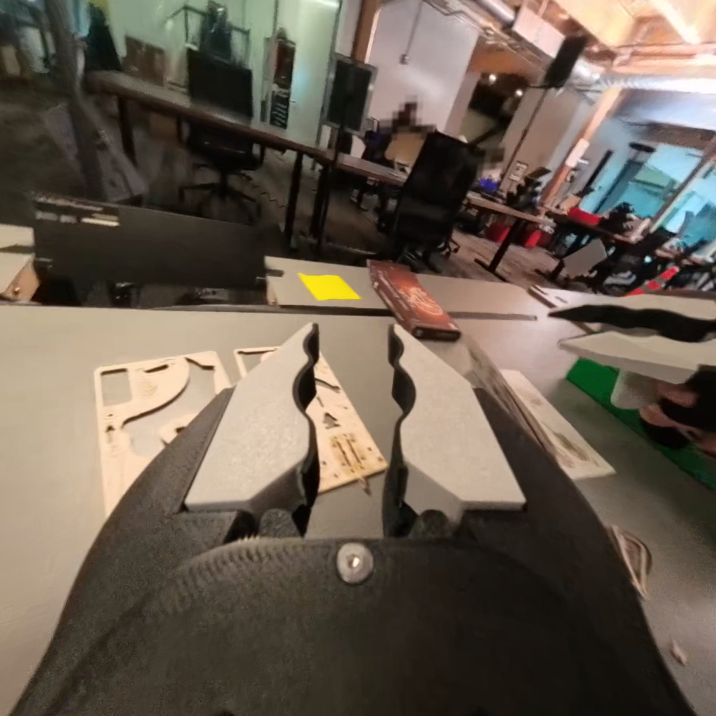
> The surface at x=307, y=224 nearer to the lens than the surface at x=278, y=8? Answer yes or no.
Yes.
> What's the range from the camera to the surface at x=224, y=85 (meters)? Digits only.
2.31
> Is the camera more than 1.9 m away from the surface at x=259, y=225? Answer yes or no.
Yes.
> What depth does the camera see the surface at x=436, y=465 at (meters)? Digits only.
0.07
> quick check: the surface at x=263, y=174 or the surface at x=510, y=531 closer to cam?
surface at x=510, y=531
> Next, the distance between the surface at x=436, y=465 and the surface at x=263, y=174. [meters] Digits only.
5.06
